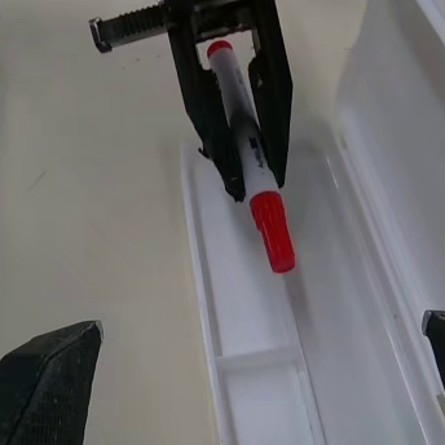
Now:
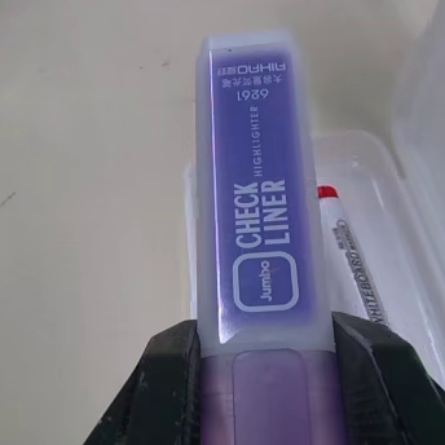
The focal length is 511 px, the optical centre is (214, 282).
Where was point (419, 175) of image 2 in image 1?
[359, 149]
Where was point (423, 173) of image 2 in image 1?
[362, 148]
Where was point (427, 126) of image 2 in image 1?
[363, 111]
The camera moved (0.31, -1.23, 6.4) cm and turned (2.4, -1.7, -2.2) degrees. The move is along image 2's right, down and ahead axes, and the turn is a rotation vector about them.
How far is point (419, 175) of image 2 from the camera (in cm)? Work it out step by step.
Match in image 1: (359, 149)
Lens distortion: small
Corrected for the turn = (359, 149) rotated by (-2.4, 1.7, 2.2) degrees = (379, 176)
Disparity in x = 379 − 419 = -40 px
Pixels from centre = 379 − 214 = 165 px
Depth = (focal length × move right − pixels from centre × move ahead) / disparity = (511 × 0.31 − 165 × 6.4) / (-40) = (158.41 − 1056) / (-40) = -897.59 / (-40) = 22.4 cm
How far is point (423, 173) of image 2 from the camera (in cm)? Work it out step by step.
Match in image 1: (362, 148)
Lens distortion: small
Corrected for the turn = (362, 148) rotated by (-2.4, 1.7, 2.2) degrees = (382, 176)
Disparity in x = 382 − 423 = -41 px
Pixels from centre = 382 − 214 = 168 px
Depth = (focal length × move right − pixels from centre × move ahead) / disparity = (511 × 0.31 − 168 × 6.4) / (-41) = (158.41 − 1075.2) / (-41) = -916.79 / (-41) = 22.4 cm
